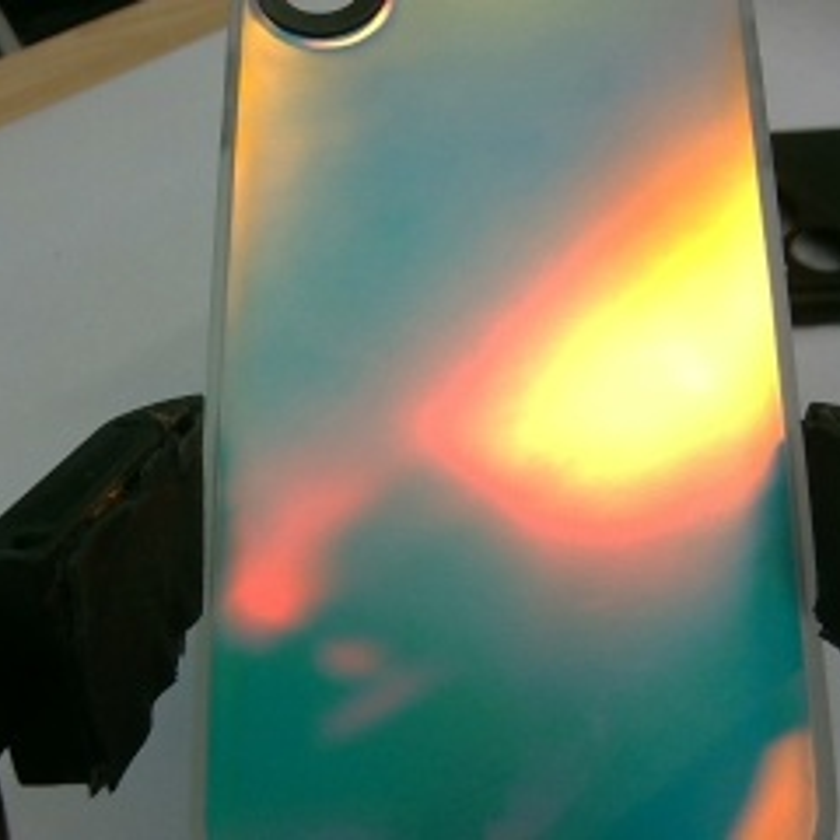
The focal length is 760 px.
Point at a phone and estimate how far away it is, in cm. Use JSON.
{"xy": [509, 649], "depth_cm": 7.8}
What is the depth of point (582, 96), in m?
0.090
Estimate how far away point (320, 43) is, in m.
0.091
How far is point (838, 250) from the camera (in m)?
0.223
